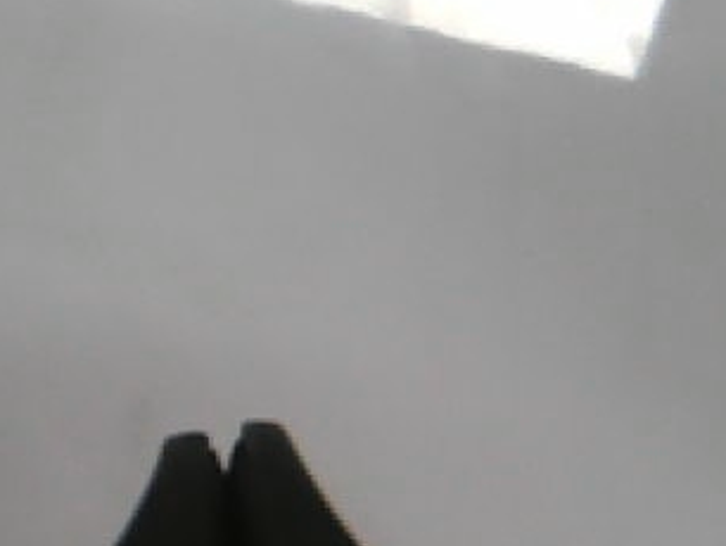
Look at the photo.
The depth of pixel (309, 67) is 20.0 centimetres.
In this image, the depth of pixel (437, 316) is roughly 19.5 centimetres.
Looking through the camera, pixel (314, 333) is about 19.1 centimetres away.
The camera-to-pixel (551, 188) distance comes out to 20.3 centimetres.
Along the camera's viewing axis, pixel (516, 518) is 19.1 centimetres out.
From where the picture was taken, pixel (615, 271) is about 20.2 centimetres away.
